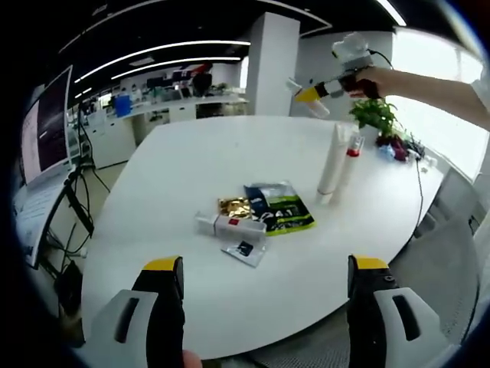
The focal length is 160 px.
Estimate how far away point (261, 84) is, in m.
2.352
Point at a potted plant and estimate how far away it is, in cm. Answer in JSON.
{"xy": [371, 113], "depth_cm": 75.8}
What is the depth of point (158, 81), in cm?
345.9
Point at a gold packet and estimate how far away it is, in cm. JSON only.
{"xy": [232, 207], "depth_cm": 32.2}
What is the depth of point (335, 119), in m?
2.489
